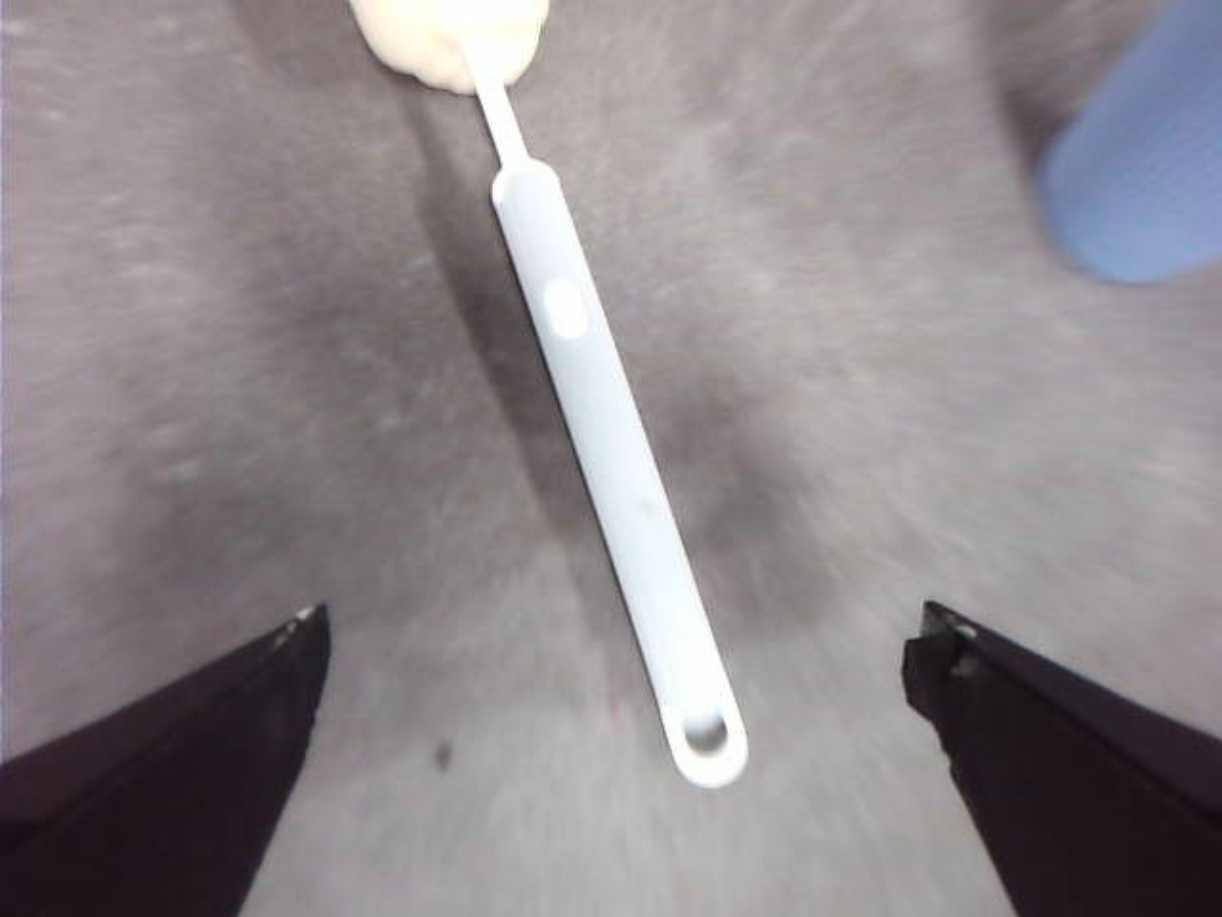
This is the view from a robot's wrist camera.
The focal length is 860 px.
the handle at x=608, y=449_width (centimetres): 2
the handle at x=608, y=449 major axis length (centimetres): 17
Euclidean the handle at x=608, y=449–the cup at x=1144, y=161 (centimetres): 17
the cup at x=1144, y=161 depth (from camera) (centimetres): 24
